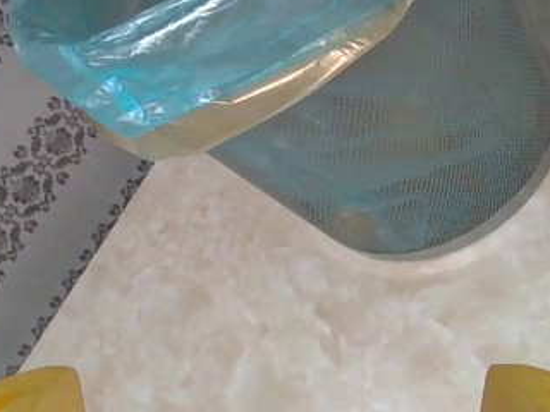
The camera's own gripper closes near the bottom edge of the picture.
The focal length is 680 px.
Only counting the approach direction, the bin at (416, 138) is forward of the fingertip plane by 10 inches.
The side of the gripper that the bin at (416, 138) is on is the right.
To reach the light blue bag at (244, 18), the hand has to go left.
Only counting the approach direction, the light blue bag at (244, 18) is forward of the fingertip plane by 7 inches.
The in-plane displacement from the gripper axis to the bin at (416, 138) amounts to 3 inches to the right and 3 inches down.
